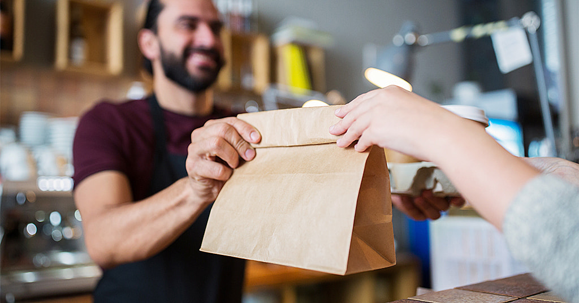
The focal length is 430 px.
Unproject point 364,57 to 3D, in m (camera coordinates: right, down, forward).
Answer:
(0.68, -0.85, 3.92)

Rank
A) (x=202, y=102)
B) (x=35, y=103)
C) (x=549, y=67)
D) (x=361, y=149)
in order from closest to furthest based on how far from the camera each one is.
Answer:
(x=361, y=149) < (x=202, y=102) < (x=35, y=103) < (x=549, y=67)

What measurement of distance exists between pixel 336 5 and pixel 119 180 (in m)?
3.15

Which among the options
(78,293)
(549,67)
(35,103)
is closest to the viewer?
(78,293)

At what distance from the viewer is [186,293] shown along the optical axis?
115 centimetres

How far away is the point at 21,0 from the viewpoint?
6.79ft

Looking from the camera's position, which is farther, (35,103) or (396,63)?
(35,103)

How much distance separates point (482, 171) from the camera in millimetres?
427

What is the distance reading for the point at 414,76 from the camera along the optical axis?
14.4 ft

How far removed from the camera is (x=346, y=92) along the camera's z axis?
3.72 meters

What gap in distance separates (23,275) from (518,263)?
82.7 inches

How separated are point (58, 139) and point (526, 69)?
3.97 m

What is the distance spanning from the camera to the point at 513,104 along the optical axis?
11.6ft

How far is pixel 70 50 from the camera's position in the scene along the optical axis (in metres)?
2.28

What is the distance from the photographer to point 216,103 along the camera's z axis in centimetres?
290

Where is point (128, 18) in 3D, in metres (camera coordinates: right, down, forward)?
(-0.97, -0.79, 2.61)

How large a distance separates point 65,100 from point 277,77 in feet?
4.59

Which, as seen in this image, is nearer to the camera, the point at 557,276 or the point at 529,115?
the point at 557,276

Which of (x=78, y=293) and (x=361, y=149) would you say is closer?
(x=361, y=149)

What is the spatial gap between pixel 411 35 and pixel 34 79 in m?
1.92

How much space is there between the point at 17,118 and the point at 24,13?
546 millimetres

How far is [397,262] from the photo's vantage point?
10.3 feet

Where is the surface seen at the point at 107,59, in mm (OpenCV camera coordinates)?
(-1029, -522, 2453)
